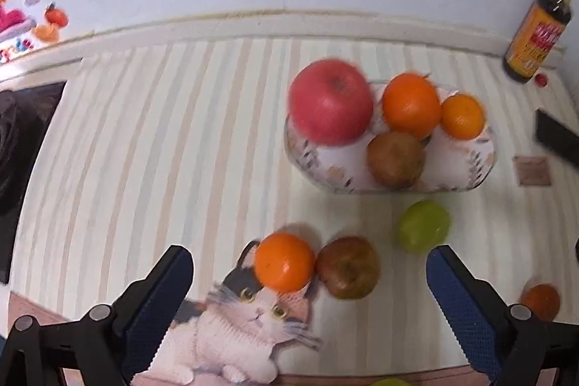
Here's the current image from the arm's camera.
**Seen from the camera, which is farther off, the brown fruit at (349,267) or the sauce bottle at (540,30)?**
the sauce bottle

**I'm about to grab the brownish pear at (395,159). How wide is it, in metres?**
about 0.064 metres

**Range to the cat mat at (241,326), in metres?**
about 0.295 metres

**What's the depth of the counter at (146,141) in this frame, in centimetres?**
about 39.6 centimetres

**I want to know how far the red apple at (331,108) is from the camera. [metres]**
about 0.310 metres

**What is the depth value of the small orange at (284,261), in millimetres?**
about 279 millimetres

